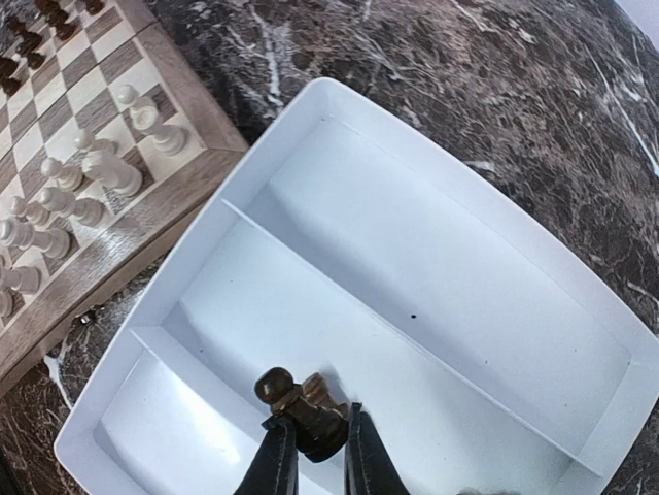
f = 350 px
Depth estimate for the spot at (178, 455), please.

about 172 millimetres

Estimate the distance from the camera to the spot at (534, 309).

about 173 millimetres

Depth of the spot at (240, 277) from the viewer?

about 186 millimetres

